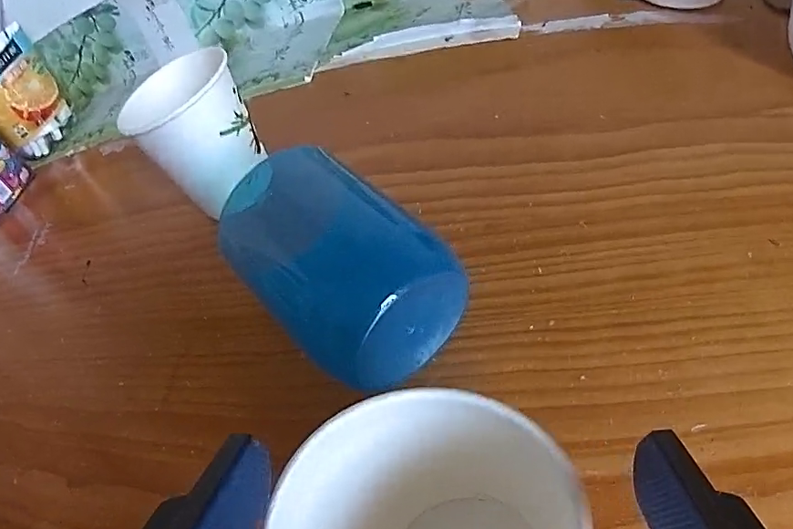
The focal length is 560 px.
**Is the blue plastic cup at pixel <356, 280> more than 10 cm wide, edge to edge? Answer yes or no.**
No

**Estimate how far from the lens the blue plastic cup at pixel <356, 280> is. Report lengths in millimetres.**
Approx. 191 mm

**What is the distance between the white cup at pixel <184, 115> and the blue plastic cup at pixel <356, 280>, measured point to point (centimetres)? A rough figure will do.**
Approx. 14 cm

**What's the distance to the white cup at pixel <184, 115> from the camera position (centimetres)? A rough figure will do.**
Approx. 25 cm

